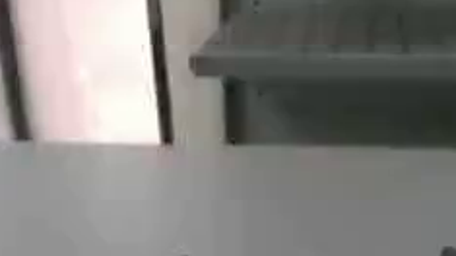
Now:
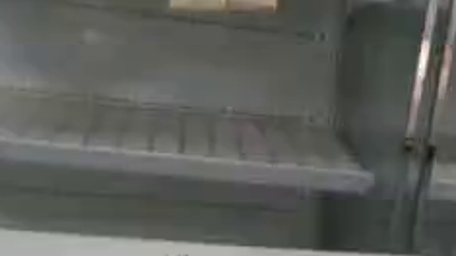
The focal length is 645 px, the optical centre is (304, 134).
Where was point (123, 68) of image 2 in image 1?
out of view
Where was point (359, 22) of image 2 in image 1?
out of view
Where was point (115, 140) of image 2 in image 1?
[440, 47]
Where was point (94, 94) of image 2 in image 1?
[387, 2]
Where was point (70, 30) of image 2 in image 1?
out of view
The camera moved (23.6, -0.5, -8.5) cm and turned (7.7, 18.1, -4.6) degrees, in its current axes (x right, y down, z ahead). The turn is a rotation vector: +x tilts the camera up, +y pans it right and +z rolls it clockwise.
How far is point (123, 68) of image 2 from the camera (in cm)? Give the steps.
Match in image 1: out of view, so can't triangulate
Depth ≈ 148.1 cm
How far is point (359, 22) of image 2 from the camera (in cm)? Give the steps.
Match in image 1: out of view, so can't triangulate
Depth ≈ 145.5 cm
